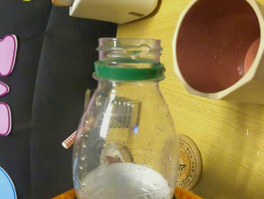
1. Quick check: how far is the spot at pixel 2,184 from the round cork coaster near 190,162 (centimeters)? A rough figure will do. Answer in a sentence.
The spot at pixel 2,184 and the round cork coaster near 190,162 are 74 centimeters apart.
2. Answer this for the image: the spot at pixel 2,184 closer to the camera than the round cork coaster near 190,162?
Nope.
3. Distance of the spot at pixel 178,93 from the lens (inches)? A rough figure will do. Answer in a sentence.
From the viewpoint of this photo, the spot at pixel 178,93 is 12 inches away.
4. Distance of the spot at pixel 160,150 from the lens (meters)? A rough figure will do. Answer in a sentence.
Along the camera's viewing axis, the spot at pixel 160,150 is 0.09 meters out.
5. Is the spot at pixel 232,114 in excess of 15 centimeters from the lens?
Yep.
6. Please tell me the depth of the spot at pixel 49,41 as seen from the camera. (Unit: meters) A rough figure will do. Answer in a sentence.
Seen from the camera, the spot at pixel 49,41 lies at a depth of 0.63 meters.
